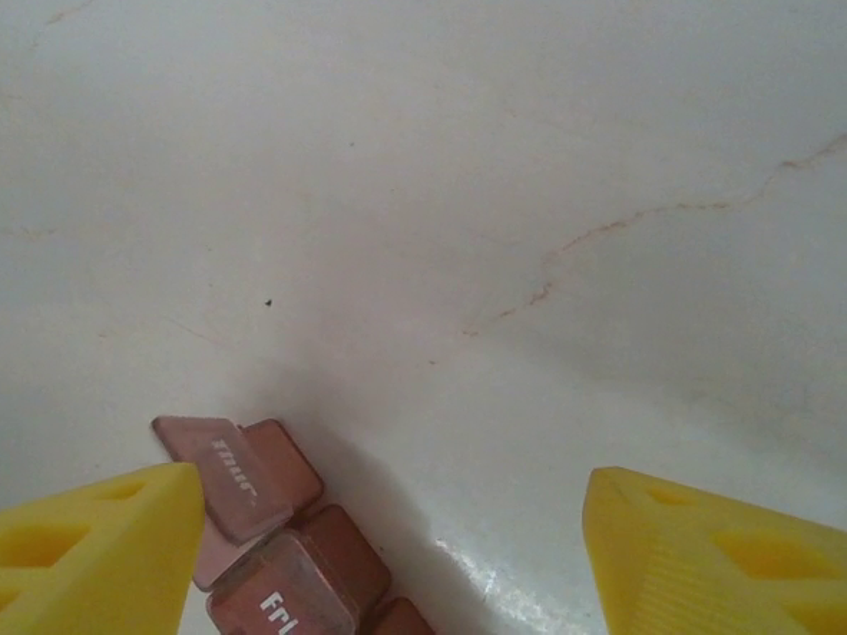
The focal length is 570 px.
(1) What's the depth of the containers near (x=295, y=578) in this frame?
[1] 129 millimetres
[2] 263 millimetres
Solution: [1] 129 millimetres
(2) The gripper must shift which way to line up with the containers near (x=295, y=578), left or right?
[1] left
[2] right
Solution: [1] left
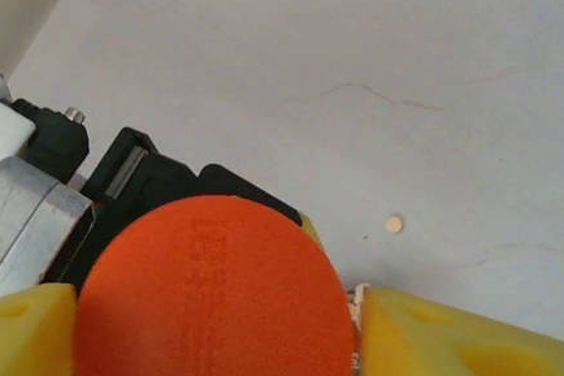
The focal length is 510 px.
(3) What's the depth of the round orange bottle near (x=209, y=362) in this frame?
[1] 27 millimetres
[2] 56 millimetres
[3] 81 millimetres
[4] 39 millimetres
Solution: [3] 81 millimetres
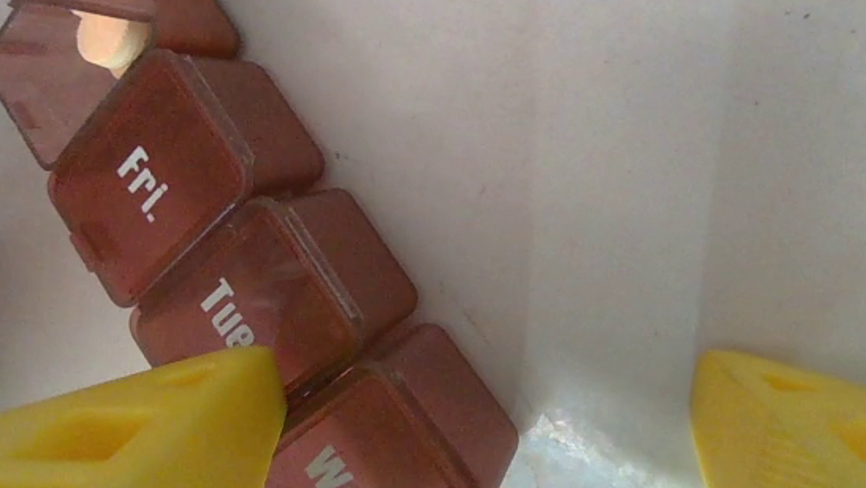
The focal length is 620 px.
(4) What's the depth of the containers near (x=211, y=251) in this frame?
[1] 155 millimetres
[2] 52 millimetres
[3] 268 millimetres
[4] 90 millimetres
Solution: [4] 90 millimetres
